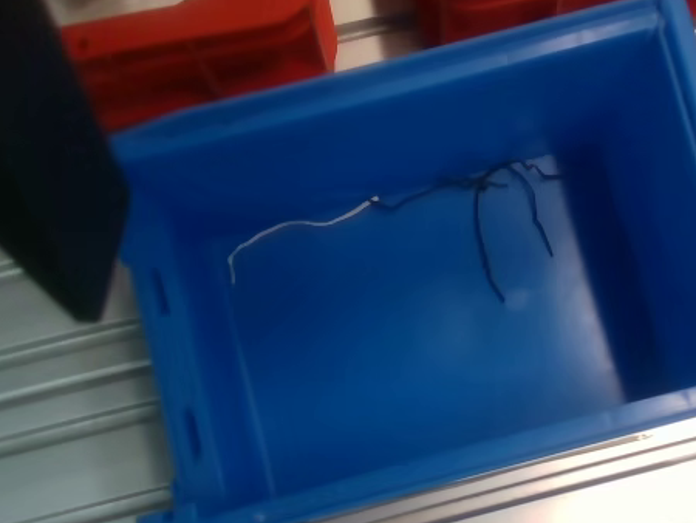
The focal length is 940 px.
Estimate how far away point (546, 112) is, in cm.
40.0
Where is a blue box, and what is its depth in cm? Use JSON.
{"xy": [477, 325], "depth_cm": 44.5}
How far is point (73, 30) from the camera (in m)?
0.381
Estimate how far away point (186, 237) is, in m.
0.414
